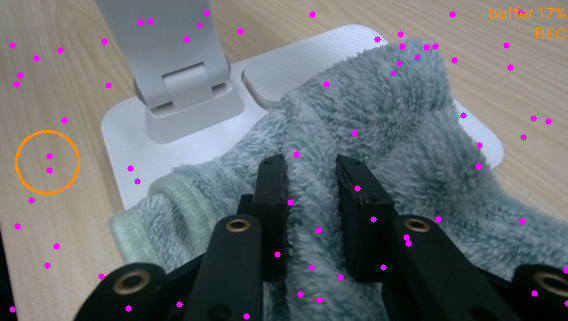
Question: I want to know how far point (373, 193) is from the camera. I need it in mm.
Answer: Around 77mm.

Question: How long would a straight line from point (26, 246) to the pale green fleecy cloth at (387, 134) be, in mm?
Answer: It comes to 163mm.

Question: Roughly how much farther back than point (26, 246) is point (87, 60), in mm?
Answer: By about 71mm.

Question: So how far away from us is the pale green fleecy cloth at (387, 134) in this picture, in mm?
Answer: Depth: 127mm.

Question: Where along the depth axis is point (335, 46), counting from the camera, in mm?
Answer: I'd say 212mm.

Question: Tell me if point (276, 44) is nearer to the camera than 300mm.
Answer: Yes.

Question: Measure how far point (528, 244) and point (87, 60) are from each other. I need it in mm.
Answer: It's about 256mm.

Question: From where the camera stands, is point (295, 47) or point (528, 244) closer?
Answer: Point (528, 244) is closer to the camera.

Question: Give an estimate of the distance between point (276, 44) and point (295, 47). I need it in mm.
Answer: I get 14mm.

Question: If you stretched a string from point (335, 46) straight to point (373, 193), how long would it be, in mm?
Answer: The distance is about 165mm.

